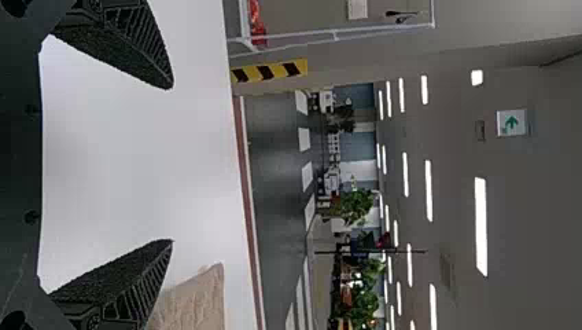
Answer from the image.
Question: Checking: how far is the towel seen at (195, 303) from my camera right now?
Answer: About 38.9 centimeters.

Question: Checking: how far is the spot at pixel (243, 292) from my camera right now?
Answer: About 60.3 centimeters.

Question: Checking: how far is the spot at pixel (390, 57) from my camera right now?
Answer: About 195.1 centimeters.

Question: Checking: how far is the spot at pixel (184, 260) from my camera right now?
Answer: About 41.4 centimeters.

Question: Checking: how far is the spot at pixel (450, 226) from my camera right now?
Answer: About 505.9 centimeters.

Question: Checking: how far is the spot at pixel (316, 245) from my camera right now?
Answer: About 722.8 centimeters.

